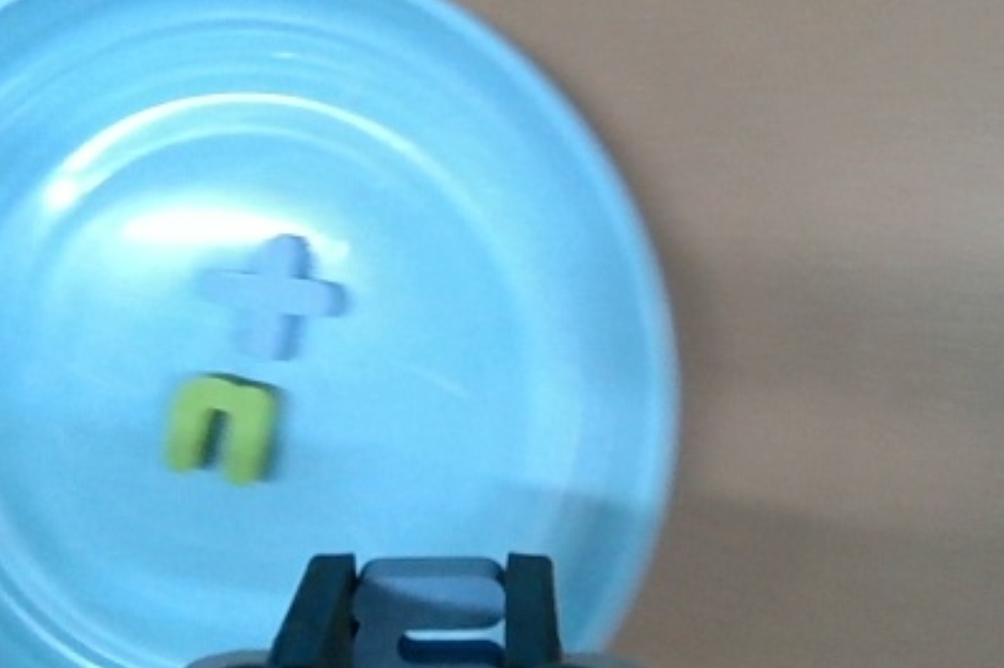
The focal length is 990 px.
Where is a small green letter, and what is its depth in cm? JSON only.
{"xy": [212, 405], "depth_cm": 23.2}
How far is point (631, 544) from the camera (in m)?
0.21
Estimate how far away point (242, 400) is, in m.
0.23
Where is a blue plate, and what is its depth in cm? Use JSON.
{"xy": [217, 267], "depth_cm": 23.4}
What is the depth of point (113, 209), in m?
0.23
